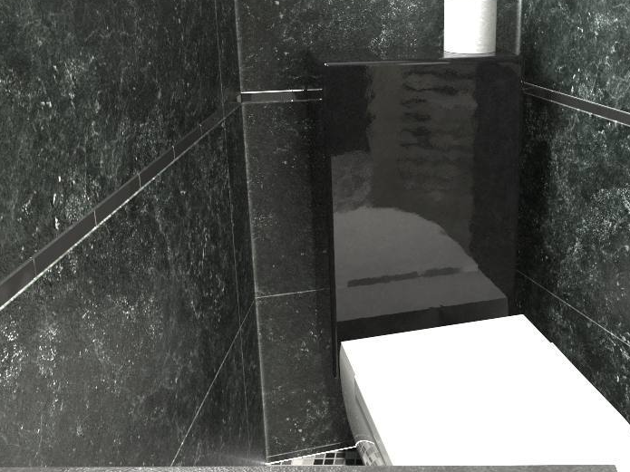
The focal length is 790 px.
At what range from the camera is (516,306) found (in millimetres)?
2297

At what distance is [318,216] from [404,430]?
657mm

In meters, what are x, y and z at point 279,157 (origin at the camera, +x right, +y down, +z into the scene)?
(-0.09, -0.20, 2.06)

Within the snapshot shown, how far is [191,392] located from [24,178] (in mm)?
760

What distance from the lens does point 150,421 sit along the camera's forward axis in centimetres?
142

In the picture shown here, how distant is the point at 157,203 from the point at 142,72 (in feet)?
0.73

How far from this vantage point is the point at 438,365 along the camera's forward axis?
1765 millimetres

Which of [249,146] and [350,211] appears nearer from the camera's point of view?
[350,211]

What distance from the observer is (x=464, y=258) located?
198cm

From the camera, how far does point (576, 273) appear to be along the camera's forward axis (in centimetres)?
197

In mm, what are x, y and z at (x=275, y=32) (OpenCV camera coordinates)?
(-95, -496, 1954)

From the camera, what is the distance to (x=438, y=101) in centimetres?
183

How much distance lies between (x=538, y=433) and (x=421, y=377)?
0.31 metres

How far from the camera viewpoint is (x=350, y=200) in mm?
1879

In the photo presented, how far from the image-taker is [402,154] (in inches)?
73.3

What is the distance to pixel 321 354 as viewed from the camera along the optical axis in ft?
7.49

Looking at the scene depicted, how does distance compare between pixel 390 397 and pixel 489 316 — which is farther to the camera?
pixel 489 316

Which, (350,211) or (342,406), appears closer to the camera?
(350,211)

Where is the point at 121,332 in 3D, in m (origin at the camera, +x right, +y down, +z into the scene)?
(-0.29, 0.15, 1.29)

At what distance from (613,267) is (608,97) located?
41 centimetres

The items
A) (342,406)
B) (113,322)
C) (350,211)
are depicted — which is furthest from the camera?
(342,406)

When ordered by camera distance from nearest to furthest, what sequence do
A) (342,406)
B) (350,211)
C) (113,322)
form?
(113,322) → (350,211) → (342,406)

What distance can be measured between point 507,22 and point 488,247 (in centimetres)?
61
